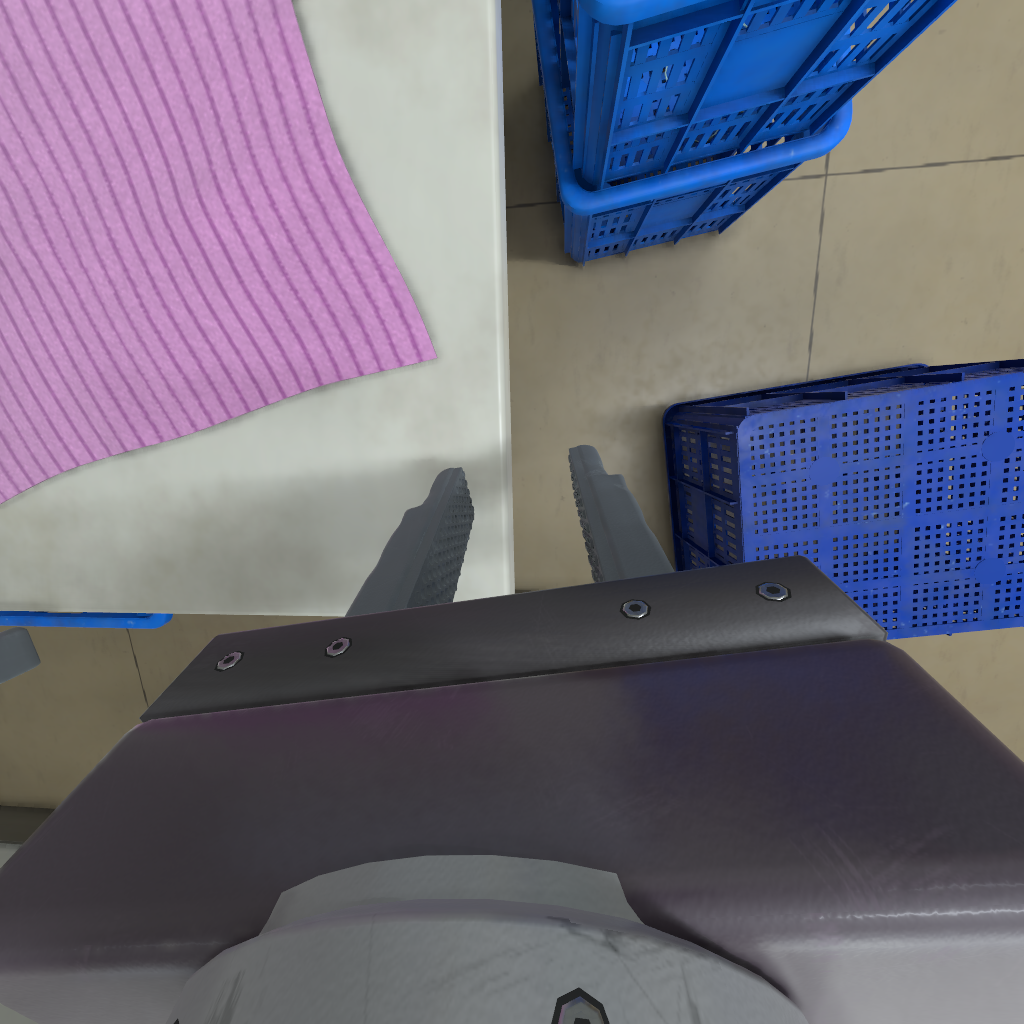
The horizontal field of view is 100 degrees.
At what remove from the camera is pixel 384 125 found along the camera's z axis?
195mm

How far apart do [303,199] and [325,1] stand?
3.11 inches

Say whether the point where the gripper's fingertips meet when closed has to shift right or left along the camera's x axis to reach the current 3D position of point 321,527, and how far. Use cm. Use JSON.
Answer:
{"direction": "left", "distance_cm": 11.1}

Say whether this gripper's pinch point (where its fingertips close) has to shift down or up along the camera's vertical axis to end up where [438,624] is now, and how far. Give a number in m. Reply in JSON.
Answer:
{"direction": "down", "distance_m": 0.032}

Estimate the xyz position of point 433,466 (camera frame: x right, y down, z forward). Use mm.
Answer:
(-42, -24, 228)

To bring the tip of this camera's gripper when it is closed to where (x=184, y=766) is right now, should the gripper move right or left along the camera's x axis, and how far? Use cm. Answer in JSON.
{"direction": "left", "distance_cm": 4.7}

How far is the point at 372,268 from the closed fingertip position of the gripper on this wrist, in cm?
13.0

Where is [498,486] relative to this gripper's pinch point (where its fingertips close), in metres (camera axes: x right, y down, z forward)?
(-0.011, -0.001, 0.042)

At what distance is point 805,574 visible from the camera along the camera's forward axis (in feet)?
0.219

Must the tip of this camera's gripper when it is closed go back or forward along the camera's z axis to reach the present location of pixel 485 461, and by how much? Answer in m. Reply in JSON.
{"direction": "forward", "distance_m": 0.040}

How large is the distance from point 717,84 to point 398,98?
384mm

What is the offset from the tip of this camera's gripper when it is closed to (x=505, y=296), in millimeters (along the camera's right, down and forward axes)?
(-7, -100, 37)

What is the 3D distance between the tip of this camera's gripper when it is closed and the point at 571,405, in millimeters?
735

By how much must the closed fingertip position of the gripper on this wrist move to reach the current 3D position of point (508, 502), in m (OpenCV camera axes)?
(-0.005, 0.008, 0.048)

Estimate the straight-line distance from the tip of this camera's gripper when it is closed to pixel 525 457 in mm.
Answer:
733

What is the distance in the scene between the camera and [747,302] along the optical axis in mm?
812

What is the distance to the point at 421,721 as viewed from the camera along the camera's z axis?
55 mm

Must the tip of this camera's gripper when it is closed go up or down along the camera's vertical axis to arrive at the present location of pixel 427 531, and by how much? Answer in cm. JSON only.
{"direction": "down", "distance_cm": 1.9}

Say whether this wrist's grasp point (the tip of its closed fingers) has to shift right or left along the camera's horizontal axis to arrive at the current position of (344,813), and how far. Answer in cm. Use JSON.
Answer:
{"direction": "left", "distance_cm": 2.2}

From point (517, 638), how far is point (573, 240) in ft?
2.710
